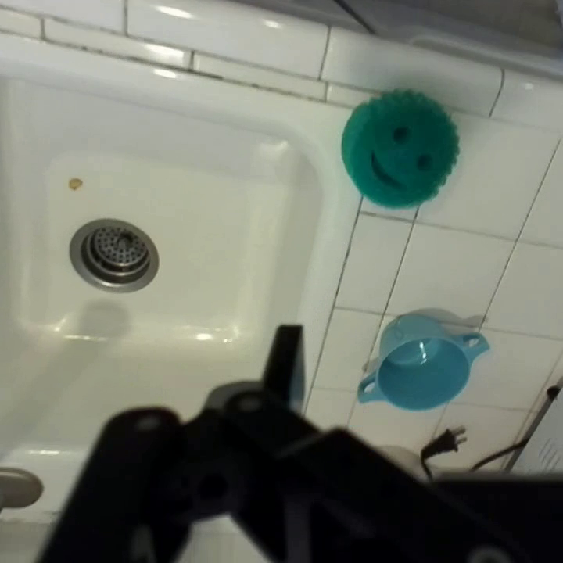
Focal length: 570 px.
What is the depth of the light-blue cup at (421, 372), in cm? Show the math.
True size ≈ 10.0 cm
Edges: (410, 410), (438, 322)
Size in the image = √((438 − 410)² + (410 − 322)²) = 92 px
Depth = focal length × true size ÷ size in the image = 570 × 10.0 ÷ 92 = 62.0 cm
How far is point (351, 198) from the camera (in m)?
0.54
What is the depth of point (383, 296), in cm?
60.4
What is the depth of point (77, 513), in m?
0.09
